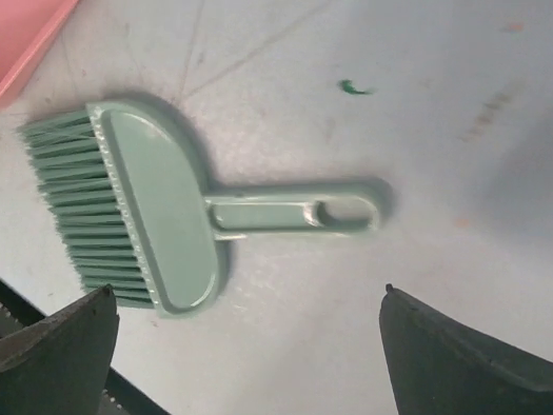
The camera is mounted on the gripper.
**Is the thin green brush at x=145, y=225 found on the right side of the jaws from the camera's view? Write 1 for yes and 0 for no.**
0

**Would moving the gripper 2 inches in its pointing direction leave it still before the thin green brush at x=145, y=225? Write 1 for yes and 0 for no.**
1

